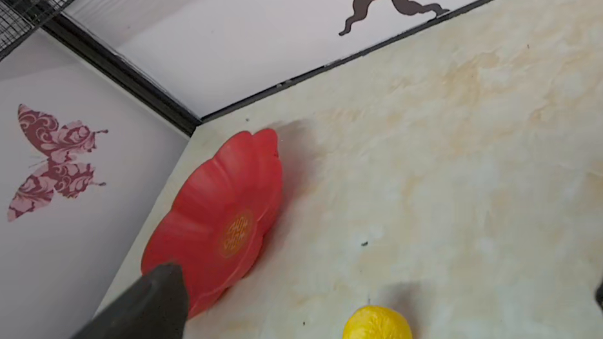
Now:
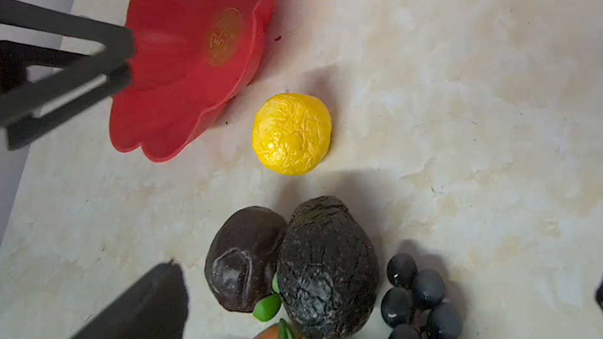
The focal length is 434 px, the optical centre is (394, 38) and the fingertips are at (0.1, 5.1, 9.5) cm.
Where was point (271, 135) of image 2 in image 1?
out of view
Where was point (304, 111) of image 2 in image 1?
[391, 327]
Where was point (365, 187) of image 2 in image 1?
out of view
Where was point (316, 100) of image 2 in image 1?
[400, 316]
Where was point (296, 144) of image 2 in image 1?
out of view
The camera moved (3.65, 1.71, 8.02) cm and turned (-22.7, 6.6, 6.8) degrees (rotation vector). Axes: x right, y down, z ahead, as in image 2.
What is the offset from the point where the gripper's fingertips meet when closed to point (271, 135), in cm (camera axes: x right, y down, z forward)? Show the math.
Match in image 1: out of view, so can't triangulate
Estimated depth ≈ 30.5 cm
Right of the camera ≈ -8.6 cm
Down from the camera ≈ 6.3 cm
Offset = (right, down, depth) - fingertips = (-8.6, 6.3, 30.5) - (0.1, 5.1, 9.5) = (-8.7, 1.2, 21.0) cm
Between the fingers? no
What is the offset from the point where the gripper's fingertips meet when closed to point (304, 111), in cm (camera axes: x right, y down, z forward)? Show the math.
Match in image 1: (391, 327)
Lens distortion: small
With the camera's turn undone = (391, 327) rotated by (22.7, -6.6, -6.8) degrees = (364, 124)
Parallax in x = 364 - 304 = 60 px
Pixels from centre = 364 - 394 = -30 px
Depth = (focal length * move right - pixels from centre * move ahead) / parallax = (434 * 3.65 - (-30) * 8.02) / 60 = (1584.1 - (-240.6)) / 60 = 1824.7 / 60 = 30.4 cm
Right of the camera ≈ -6.3 cm
Down from the camera ≈ 4.7 cm
Offset = (right, down, depth) - fingertips = (-6.3, 4.7, 30.4) - (0.1, 5.1, 9.5) = (-6.4, -0.4, 20.9) cm
Between the fingers? no
